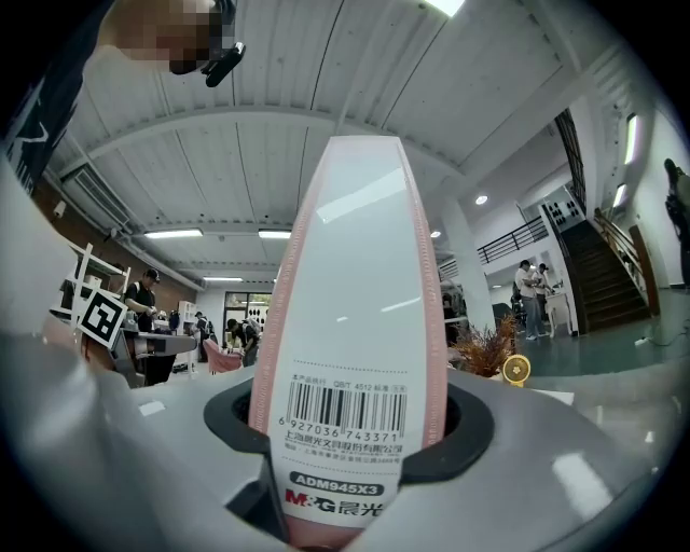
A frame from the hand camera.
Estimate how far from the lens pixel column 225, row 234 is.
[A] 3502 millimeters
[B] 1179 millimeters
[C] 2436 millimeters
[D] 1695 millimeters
C

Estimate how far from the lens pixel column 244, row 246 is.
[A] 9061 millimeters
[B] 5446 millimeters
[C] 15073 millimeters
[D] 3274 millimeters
D

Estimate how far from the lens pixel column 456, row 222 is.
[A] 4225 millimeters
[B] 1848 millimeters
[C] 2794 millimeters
B

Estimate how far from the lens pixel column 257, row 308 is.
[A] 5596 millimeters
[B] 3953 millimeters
A

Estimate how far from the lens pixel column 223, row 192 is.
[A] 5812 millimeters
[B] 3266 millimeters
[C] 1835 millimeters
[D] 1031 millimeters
C

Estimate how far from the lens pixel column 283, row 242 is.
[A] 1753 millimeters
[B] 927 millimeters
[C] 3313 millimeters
C

